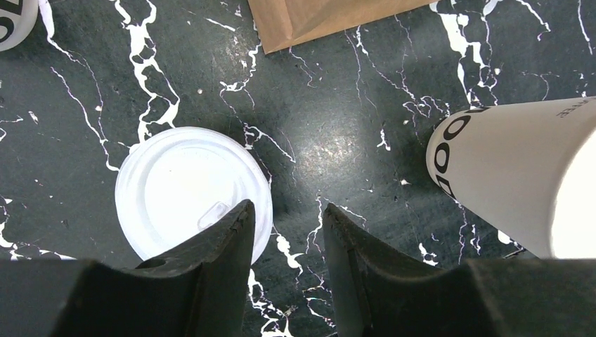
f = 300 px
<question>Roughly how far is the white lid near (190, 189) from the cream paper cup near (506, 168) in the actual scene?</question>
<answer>168 mm</answer>
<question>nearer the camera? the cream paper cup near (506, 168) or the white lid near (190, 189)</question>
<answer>I'd say the cream paper cup.</answer>
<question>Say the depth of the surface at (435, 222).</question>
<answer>It's roughly 229 mm from the lens.</answer>
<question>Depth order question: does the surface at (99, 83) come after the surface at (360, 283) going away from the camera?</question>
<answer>Yes</answer>
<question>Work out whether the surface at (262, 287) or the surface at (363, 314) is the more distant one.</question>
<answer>Probably the surface at (262, 287).</answer>
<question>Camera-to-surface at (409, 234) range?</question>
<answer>229 mm or so.</answer>
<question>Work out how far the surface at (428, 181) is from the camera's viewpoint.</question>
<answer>About 221 mm from the camera.</answer>
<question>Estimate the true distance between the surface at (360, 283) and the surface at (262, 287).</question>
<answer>Around 170 mm, point to point.</answer>
